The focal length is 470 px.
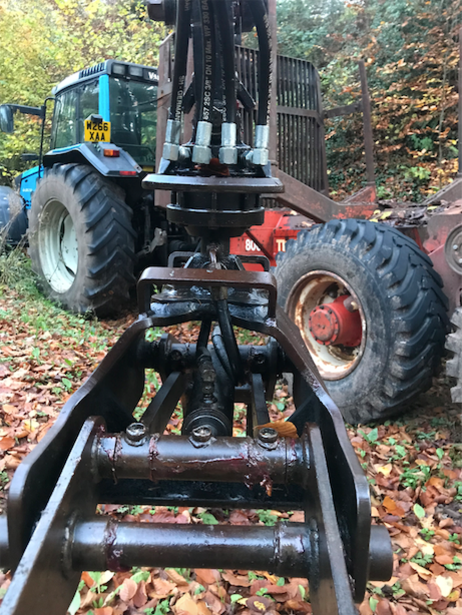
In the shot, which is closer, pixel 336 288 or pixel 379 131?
pixel 336 288

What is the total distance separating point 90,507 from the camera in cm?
131

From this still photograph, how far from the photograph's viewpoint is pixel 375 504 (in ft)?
8.36

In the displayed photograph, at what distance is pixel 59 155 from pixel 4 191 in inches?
106

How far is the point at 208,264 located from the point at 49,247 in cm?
510

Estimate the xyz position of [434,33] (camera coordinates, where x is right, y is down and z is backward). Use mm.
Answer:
(4416, -5962, -10312)

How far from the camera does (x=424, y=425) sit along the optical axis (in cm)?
324

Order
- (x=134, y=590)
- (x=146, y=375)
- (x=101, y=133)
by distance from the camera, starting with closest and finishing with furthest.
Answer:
(x=134, y=590), (x=146, y=375), (x=101, y=133)

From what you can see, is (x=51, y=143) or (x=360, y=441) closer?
(x=360, y=441)

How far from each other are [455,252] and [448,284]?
21 cm

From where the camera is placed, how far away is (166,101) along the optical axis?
13.1 feet

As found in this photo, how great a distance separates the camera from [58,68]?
1392 cm

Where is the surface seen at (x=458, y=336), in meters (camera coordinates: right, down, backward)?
(1.25, 0.16, -2.62)

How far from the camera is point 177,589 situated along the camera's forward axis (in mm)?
1983

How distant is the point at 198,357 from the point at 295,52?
1336cm

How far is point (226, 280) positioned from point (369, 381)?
1878 millimetres

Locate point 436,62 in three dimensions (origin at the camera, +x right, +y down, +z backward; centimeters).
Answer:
(443, -528, -1021)

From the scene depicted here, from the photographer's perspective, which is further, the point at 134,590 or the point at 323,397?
the point at 134,590

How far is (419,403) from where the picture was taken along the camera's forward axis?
348cm

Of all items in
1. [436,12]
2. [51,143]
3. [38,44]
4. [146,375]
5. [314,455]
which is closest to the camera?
[314,455]

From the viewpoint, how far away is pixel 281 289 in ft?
12.0

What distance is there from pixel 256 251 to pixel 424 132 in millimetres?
7875

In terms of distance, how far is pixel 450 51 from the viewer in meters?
10.2
